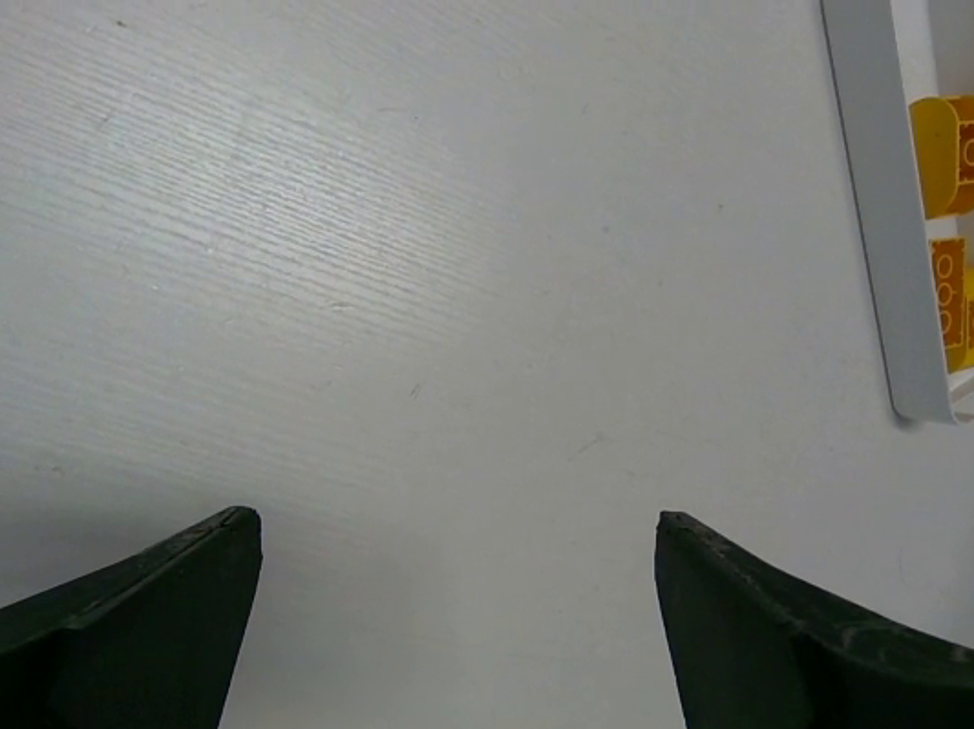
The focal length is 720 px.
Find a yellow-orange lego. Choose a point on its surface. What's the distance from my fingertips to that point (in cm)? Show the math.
Where the fingertips would meet: at (453, 526), depth ≈ 14.9 cm
Yellow-orange lego: at (954, 128), depth ≈ 36.8 cm
Ahead = object depth - fingertip depth = 36.8 - 14.9 = 21.9 cm
Right of the fingertips ≈ 25.2 cm
Down from the fingertips ≈ -18.1 cm
Distance = sqrt(ahead^2 + right^2 + down^2) = sqrt(21.9^2 + 25.2^2 + (-18.1)^2) = 38.0 cm
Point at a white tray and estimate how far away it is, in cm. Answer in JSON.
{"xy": [885, 72], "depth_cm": 36.1}
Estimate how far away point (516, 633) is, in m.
0.357
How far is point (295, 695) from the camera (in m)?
0.316
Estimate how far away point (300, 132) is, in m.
0.282
